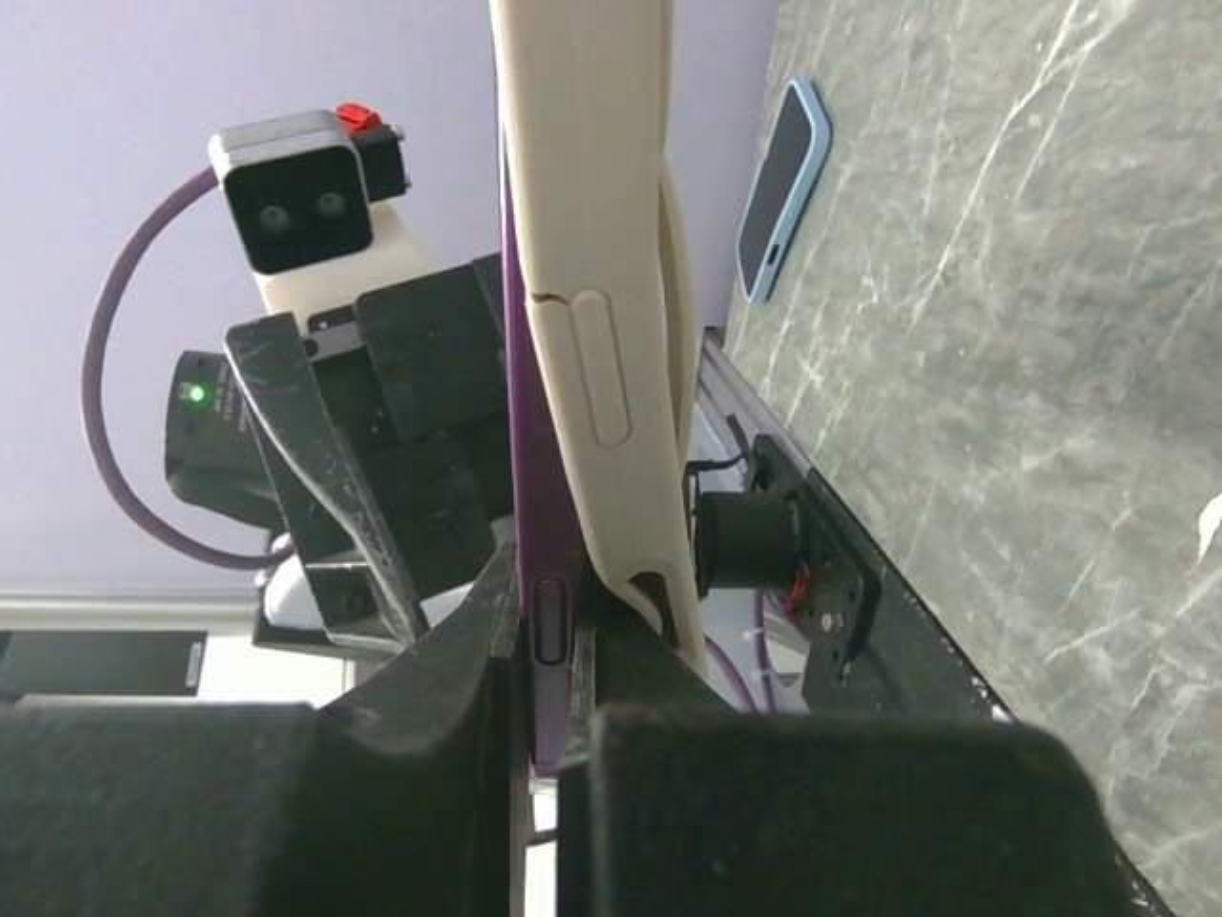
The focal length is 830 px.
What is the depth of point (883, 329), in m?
0.450
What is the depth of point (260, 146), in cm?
24.7
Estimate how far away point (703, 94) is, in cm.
68.3
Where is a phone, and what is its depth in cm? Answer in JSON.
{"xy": [802, 132], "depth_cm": 53.6}
